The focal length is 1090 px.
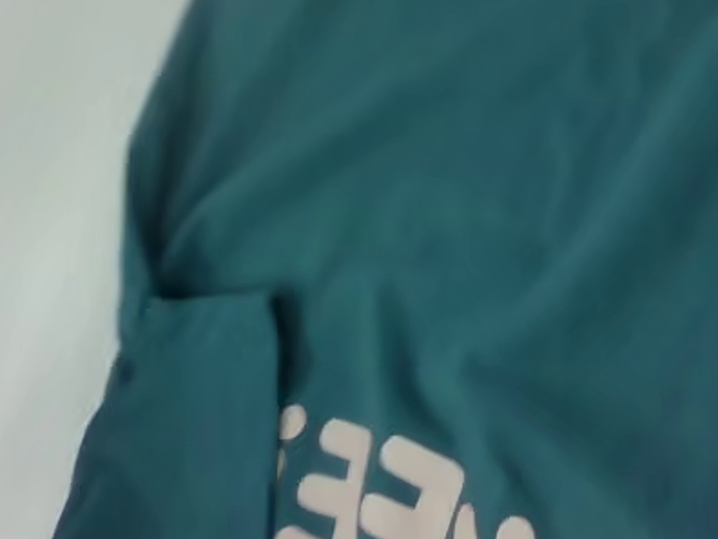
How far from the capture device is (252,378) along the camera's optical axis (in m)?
0.432

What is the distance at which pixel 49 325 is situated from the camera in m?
0.595

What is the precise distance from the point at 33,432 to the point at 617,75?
0.365 m

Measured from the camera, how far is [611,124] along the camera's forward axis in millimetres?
348

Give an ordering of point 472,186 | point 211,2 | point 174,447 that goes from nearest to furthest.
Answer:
point 472,186
point 174,447
point 211,2

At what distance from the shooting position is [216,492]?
429 millimetres

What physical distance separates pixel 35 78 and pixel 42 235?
13.2 centimetres

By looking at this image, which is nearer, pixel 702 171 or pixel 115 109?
pixel 702 171

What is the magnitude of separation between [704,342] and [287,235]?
19.4 centimetres

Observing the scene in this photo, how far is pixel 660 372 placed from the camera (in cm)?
30.9

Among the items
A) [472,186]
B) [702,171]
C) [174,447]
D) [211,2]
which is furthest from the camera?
[211,2]

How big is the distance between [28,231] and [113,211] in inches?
3.65

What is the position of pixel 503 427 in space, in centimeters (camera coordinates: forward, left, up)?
(34.1, -4.4, -4.8)

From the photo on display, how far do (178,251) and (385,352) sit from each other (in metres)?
0.145

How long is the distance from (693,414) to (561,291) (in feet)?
0.188

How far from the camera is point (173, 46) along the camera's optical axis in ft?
1.803

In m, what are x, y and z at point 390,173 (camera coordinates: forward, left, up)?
(0.417, -0.012, 0.037)

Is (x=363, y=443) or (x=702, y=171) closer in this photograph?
(x=702, y=171)

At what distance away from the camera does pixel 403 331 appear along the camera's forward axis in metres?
0.385

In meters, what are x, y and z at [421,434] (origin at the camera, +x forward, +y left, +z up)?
(0.366, -0.020, -0.054)

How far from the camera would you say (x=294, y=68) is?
481mm

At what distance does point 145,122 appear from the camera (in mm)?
529

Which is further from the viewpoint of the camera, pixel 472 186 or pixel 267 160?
pixel 267 160
